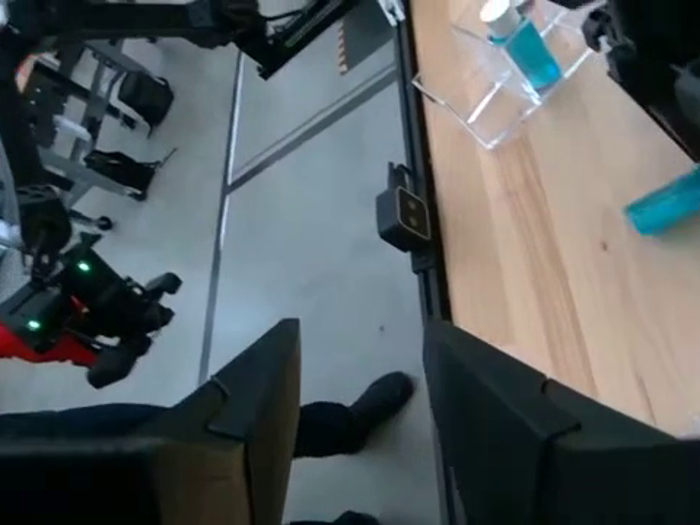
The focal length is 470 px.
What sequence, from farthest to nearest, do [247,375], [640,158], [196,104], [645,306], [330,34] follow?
[196,104] > [330,34] > [640,158] > [645,306] > [247,375]

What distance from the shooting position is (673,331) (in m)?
0.300

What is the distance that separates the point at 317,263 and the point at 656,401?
160.3cm

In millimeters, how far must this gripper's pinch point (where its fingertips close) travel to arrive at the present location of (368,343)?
1470

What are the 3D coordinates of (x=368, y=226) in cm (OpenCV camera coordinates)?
(6.4, -13.1, 174.2)

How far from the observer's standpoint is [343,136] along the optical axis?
6.666 feet

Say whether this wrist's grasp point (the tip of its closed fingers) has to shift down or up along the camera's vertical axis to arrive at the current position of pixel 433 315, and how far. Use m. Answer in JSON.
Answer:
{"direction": "down", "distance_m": 0.028}

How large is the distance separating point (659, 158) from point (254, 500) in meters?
0.376

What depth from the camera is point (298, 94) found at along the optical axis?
243.0 cm

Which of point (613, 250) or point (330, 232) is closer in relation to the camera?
point (613, 250)

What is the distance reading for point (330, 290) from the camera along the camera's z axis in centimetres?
175.9

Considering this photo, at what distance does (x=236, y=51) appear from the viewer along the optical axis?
3219 mm

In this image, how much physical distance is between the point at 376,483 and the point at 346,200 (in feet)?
3.357

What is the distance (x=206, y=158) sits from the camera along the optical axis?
2936 mm

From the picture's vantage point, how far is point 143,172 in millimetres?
3451

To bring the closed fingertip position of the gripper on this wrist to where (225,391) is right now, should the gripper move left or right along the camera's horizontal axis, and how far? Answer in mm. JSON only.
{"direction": "left", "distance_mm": 22}

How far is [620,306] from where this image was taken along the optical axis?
0.325 meters

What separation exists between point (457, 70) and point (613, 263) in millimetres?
277

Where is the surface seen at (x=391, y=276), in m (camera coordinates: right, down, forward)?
(0.135, 0.045, 1.585)

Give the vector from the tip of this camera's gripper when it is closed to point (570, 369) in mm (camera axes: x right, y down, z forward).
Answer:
(146, 55, 221)

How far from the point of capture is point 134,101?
3609 mm

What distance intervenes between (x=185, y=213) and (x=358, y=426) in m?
1.955

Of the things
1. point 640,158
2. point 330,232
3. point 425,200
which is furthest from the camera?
point 330,232

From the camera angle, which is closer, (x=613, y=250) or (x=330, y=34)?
(x=613, y=250)

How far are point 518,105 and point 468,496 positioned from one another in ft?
1.381

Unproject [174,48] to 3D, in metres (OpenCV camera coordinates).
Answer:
(-1.606, -1.951, 4.204)

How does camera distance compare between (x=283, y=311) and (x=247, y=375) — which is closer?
(x=247, y=375)
